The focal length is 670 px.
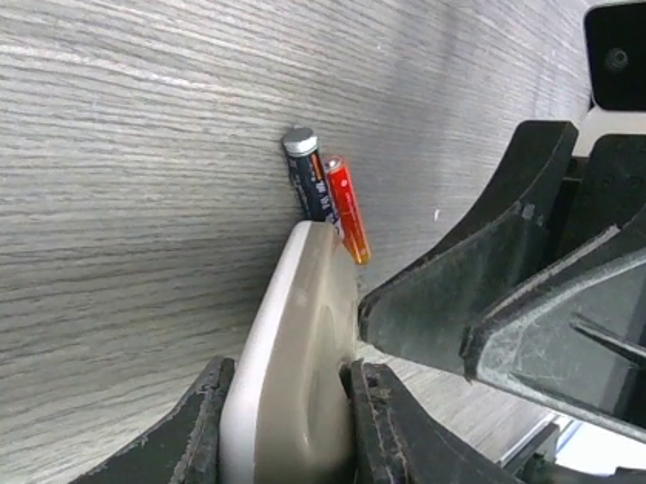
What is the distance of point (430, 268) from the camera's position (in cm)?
20.3

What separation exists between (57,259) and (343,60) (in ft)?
0.403

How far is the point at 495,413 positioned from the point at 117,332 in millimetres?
364

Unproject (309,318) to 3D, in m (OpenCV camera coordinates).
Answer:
(-0.003, 0.016, 0.134)

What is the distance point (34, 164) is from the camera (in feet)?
0.452

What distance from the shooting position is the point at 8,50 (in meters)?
0.129

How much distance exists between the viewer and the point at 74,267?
150mm

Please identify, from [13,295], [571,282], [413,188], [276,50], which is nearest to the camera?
[13,295]

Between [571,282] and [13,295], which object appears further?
[571,282]

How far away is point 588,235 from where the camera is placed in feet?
0.771

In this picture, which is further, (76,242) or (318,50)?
(318,50)

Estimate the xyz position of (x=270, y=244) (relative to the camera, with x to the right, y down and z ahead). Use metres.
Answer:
(-0.017, 0.001, 0.210)

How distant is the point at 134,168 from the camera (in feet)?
0.525

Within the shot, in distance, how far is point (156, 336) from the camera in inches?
6.88

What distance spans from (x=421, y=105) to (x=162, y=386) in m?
0.164

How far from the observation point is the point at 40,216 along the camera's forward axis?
0.141 m

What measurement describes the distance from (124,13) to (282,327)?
0.079 metres

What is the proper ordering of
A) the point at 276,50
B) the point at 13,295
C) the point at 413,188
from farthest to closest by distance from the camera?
the point at 413,188 > the point at 276,50 > the point at 13,295

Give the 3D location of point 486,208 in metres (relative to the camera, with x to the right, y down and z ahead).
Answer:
(0.056, -0.011, 0.232)

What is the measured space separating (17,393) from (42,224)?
0.124ft

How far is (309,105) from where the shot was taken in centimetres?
21.5

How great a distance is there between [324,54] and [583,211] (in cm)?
10.7

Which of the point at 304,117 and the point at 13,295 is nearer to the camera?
the point at 13,295
